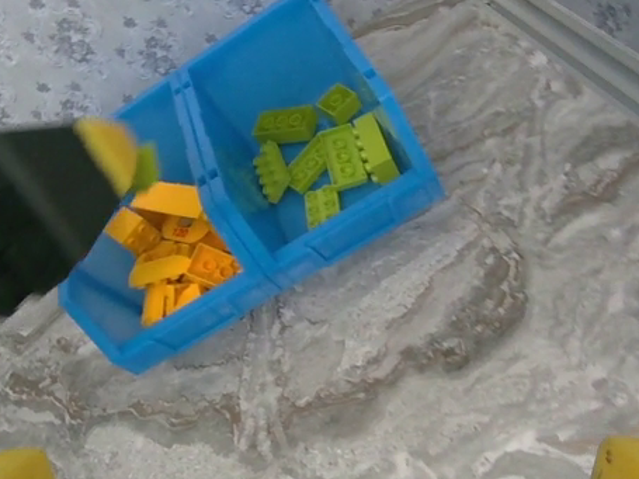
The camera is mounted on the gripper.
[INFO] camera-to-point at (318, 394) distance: 417 mm
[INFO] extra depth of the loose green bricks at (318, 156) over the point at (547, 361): 177 mm
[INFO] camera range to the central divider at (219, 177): 423 mm
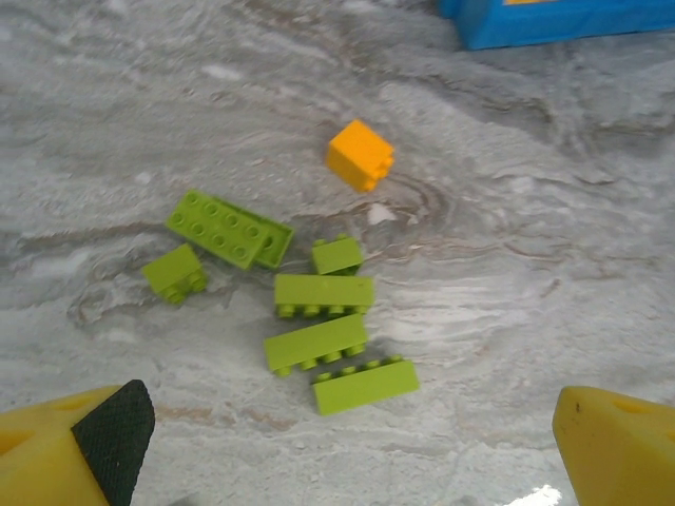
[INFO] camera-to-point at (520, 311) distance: 317 mm
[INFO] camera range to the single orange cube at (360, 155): 304 mm
